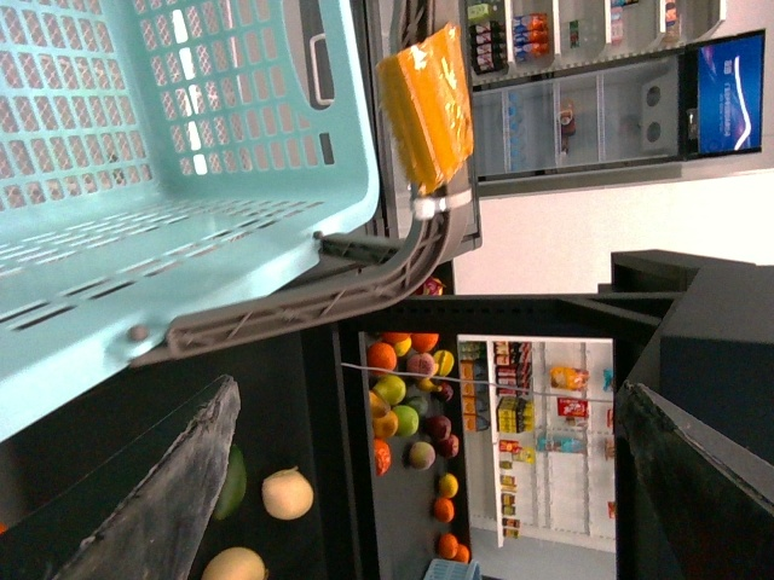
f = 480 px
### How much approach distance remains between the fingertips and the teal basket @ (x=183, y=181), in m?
0.322 m

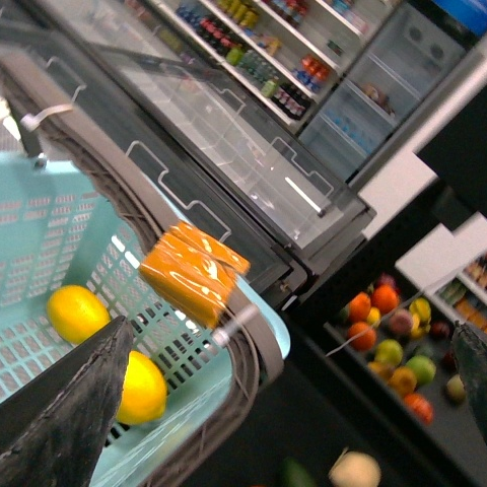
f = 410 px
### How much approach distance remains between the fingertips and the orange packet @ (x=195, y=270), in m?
0.094 m

